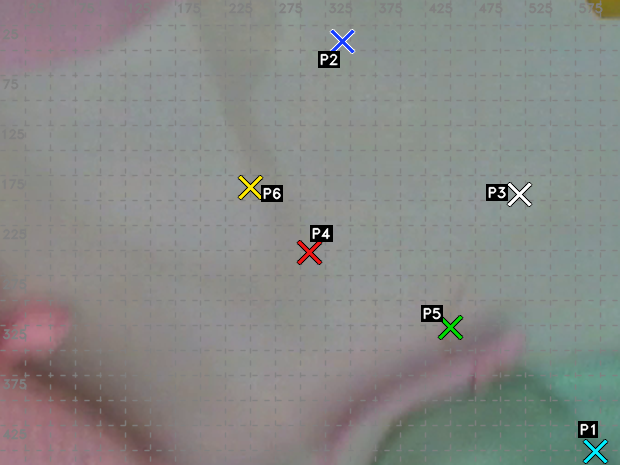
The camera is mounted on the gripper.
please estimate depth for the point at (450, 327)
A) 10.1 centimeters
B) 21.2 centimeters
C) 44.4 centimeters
B)

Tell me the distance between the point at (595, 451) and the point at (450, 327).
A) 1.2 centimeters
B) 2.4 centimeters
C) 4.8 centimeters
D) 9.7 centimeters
C)

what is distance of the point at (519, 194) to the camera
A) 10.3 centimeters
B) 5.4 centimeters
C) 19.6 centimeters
C)

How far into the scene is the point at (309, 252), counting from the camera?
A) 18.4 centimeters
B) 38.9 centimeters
A)

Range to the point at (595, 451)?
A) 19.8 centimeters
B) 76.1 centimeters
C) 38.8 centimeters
A)

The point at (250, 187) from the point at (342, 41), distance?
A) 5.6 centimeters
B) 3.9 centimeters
B)

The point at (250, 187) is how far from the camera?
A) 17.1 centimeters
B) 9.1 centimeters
A)

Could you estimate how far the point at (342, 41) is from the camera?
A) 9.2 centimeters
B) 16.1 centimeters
B)

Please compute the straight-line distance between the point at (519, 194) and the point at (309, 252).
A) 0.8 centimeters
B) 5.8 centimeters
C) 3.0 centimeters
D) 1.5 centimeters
B)

